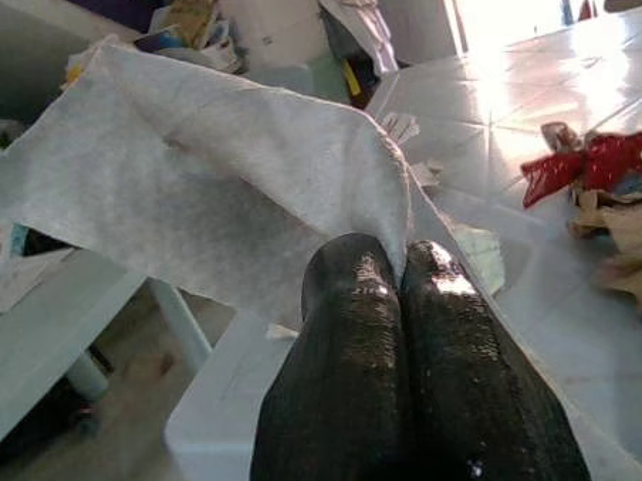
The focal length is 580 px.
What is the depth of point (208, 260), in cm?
12.1
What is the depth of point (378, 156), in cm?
10.0
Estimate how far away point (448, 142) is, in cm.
55.5
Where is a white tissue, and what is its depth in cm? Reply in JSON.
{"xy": [192, 182], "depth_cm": 11.8}
